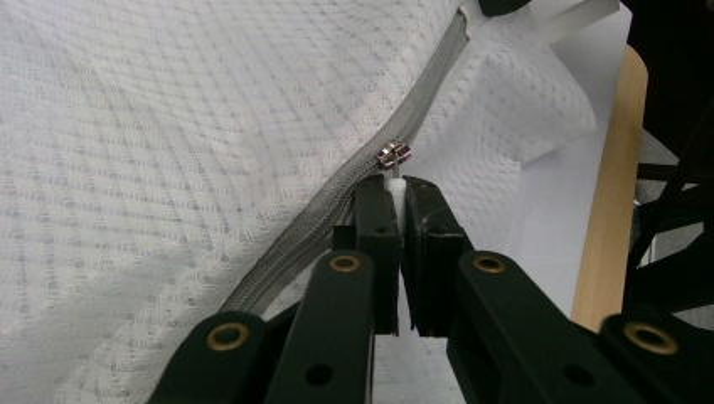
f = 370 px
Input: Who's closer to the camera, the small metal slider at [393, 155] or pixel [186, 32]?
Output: The small metal slider at [393, 155] is nearer the lens.
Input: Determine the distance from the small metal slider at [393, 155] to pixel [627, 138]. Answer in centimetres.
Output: ~24.3 centimetres
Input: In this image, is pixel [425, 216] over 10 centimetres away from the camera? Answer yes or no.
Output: No
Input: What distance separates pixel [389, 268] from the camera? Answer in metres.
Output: It's roughly 0.081 metres from the lens.
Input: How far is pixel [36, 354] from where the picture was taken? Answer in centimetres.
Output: Looks like 9.7 centimetres.
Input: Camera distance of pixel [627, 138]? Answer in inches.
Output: Depth: 10.4 inches.
